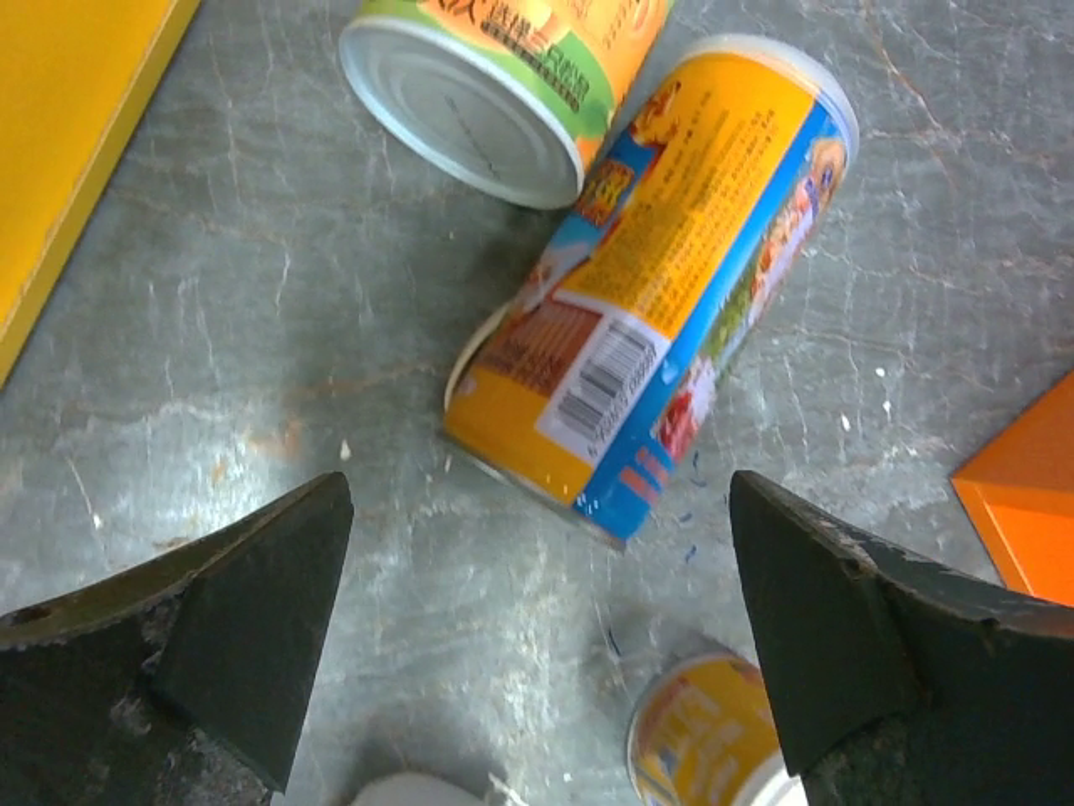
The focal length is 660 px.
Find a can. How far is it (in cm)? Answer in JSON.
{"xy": [588, 395], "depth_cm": 16.2}
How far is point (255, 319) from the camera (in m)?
0.202
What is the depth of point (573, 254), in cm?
18.5
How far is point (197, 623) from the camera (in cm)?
8.6
